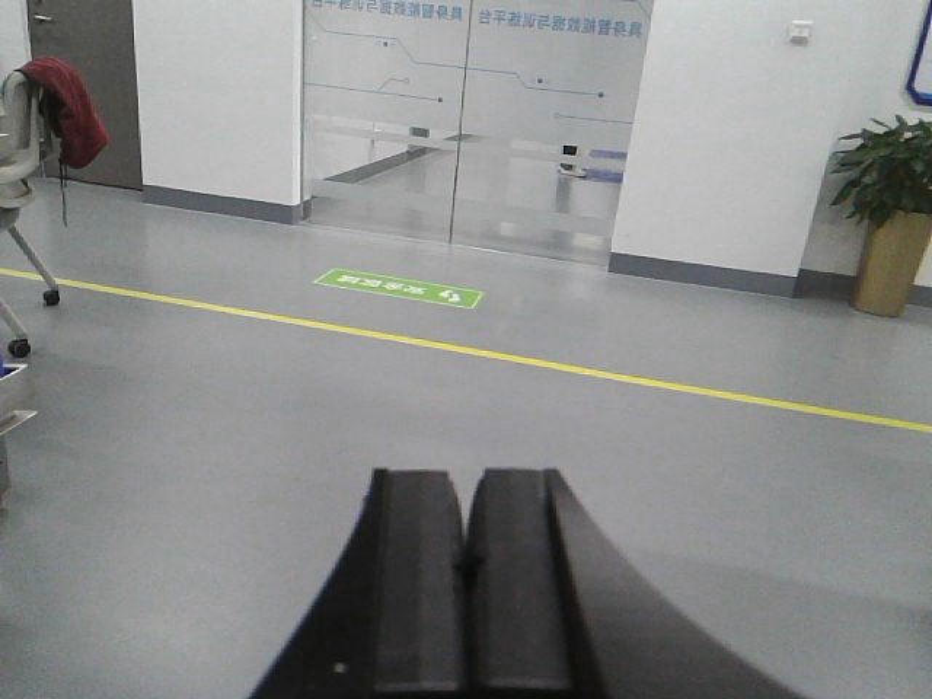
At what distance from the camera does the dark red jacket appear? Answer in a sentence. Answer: The camera depth at the dark red jacket is 2258 mm.
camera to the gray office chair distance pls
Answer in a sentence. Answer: Along the camera's viewing axis, the gray office chair is 1980 mm out.
